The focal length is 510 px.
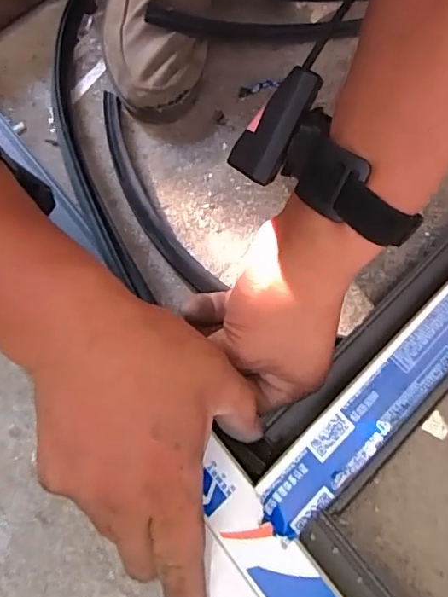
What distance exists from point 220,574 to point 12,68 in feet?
1.565

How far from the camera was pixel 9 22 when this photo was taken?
1.660 feet

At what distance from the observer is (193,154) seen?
45.2 centimetres

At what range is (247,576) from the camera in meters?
0.283

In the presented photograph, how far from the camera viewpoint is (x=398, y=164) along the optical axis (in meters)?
0.225

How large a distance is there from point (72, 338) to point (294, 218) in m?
0.127

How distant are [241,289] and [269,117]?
0.322ft

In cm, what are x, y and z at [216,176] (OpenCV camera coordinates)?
(-0.6, -11.3, 44.4)

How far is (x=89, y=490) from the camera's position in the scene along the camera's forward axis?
266 millimetres

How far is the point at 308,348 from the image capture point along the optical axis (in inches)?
11.09

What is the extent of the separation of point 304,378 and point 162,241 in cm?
18.0

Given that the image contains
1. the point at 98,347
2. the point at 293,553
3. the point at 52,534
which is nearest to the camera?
the point at 98,347

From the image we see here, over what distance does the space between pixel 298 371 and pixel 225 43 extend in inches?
13.25

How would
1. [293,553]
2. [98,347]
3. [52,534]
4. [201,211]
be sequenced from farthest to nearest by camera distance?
[201,211]
[52,534]
[293,553]
[98,347]

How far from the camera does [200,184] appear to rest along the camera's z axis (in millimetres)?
445

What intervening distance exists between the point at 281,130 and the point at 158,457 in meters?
0.175

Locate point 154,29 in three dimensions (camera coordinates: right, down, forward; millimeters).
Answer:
(-63, -247, 421)

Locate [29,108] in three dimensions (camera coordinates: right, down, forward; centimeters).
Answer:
(-19.4, -19.2, 48.0)

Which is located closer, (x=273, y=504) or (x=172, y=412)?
(x=172, y=412)

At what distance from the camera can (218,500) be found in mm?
290

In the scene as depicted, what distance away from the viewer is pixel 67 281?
0.820ft

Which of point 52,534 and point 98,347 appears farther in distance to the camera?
point 52,534

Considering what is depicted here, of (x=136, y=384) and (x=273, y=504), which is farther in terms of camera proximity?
(x=273, y=504)
